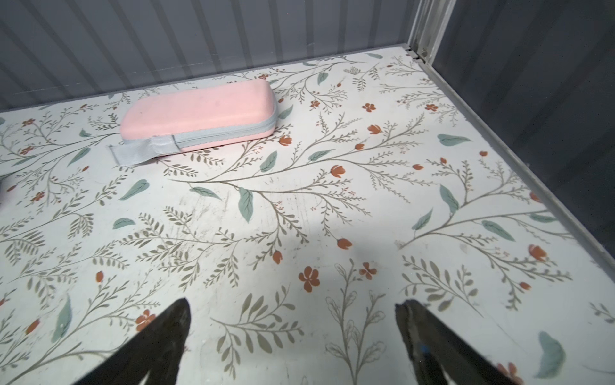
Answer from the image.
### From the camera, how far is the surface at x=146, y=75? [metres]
0.404 m

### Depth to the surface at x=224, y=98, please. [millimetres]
244 mm

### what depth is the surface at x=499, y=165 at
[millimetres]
211 mm

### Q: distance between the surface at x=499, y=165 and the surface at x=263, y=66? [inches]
13.6 in

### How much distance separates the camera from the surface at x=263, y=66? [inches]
14.4 in

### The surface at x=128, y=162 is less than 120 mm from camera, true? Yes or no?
no

